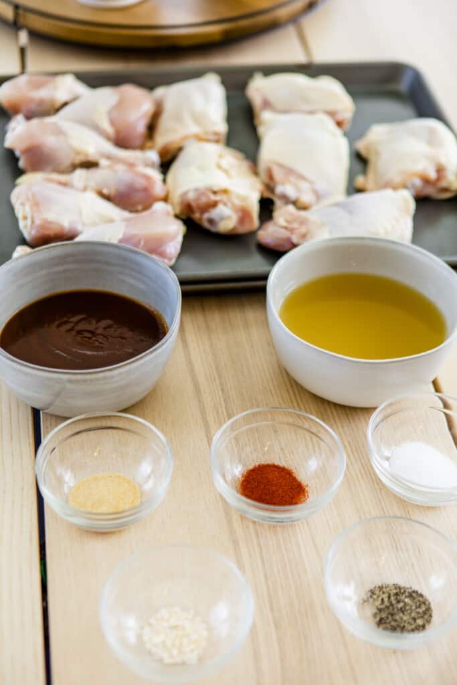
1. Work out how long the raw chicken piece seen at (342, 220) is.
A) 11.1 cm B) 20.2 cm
A
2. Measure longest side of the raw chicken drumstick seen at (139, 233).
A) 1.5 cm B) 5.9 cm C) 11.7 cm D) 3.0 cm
C
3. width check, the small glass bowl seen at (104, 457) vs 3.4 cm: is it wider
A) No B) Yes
B
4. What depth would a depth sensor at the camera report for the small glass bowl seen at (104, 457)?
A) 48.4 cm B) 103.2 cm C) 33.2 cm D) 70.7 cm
D
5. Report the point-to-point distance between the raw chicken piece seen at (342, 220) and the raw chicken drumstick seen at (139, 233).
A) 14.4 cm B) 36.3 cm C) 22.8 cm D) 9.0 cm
A
